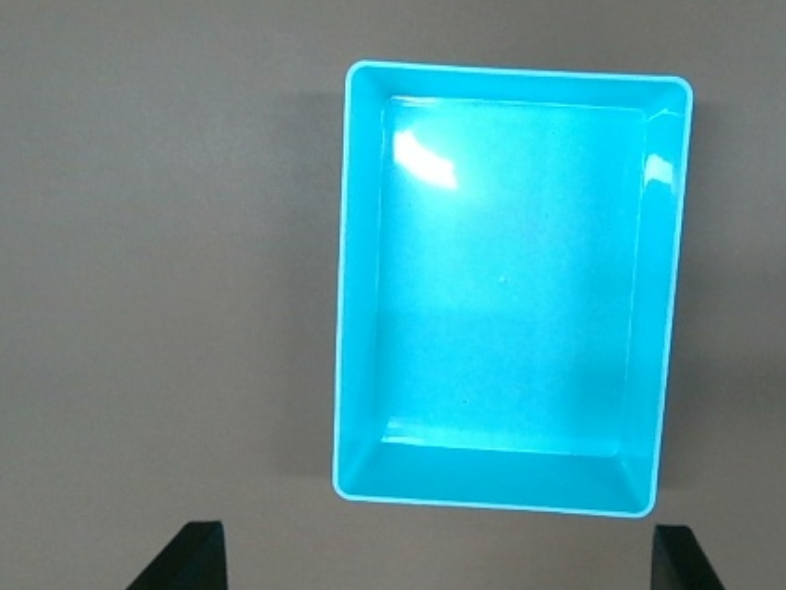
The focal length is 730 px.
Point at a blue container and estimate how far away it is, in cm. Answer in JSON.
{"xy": [512, 196], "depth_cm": 60.6}
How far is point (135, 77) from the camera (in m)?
0.60
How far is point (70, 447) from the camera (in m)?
0.64
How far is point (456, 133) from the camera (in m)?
0.60
